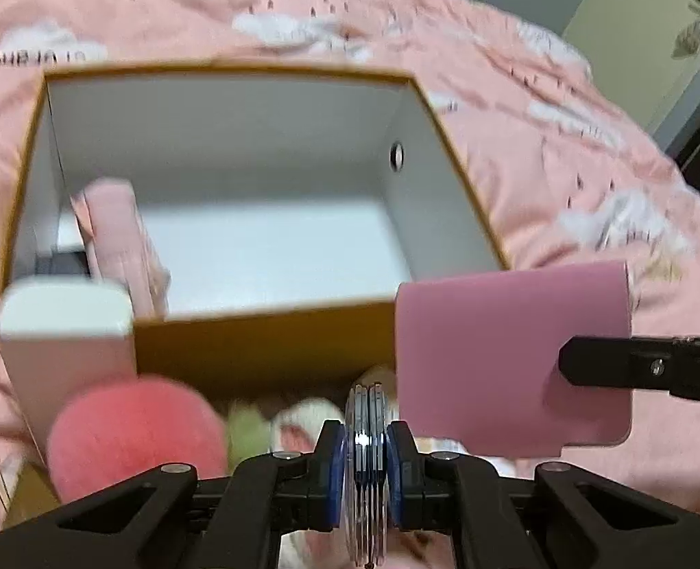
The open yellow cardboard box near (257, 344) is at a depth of 10.6 in.
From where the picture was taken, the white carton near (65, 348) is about 7.2 in away.
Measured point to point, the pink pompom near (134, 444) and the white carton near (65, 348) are 1.9 in apart.
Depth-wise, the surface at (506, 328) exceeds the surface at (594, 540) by 5.2 in.
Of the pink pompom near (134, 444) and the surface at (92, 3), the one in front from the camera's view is the pink pompom near (134, 444).
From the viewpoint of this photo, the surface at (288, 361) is 11.6 in away.
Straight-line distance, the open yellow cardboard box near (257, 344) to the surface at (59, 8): 20.5 in.
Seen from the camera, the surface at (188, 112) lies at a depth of 14.9 in.
